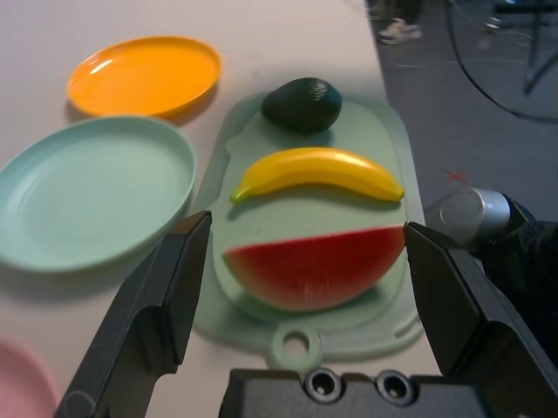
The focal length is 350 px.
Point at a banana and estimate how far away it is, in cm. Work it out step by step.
Position in the image: (312, 165)
Endpoints: (244, 175), (389, 173)
Apparent span = √((389 - 244)² + (175 - 173)²) = 145 px
True span ≈ 14.1 cm
Distance from the camera = focal length × true span / apparent span = 350 × 14.1 / 145 = 34.0 cm
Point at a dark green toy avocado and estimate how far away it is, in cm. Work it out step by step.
Position in the image: (305, 106)
Endpoints: (290, 130), (315, 78)
Apparent span = √((315 - 290)² + (130 - 78)²) = 58 px
True span ≈ 6.2 cm
Distance from the camera = focal length × true span / apparent span = 350 × 6.2 / 58 = 37.4 cm
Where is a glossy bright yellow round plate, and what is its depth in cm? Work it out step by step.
Position in the image: (155, 76)
Endpoints: (71, 76), (218, 76)
Apparent span = 218 - 71 = 147 px
True span ≈ 19.9 cm
Distance from the camera = focal length × true span / apparent span = 350 × 19.9 / 147 = 47.4 cm
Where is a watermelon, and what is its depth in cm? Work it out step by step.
Position in the image: (310, 273)
Endpoints: (241, 282), (394, 262)
Apparent span = √((394 - 241)² + (282 - 262)²) = 154 px
True span ≈ 10.4 cm
Distance from the camera = focal length × true span / apparent span = 350 × 10.4 / 154 = 23.6 cm
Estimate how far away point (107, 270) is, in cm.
29.4
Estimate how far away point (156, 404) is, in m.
0.23
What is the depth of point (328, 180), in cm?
33.8
